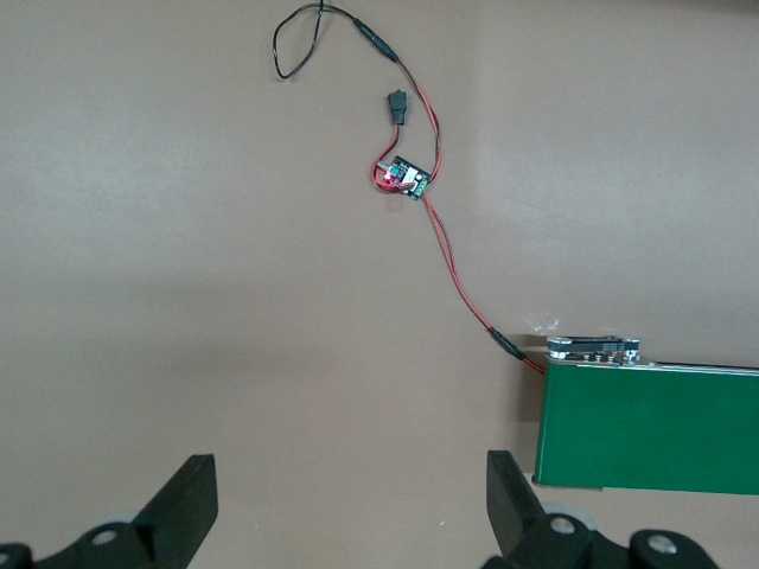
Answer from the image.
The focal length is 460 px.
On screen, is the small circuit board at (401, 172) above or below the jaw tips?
Above.
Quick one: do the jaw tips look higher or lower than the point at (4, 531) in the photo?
Higher.
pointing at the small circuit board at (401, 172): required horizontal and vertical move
Right: 31 mm, up: 168 mm.
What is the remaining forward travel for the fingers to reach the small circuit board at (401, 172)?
405 mm.
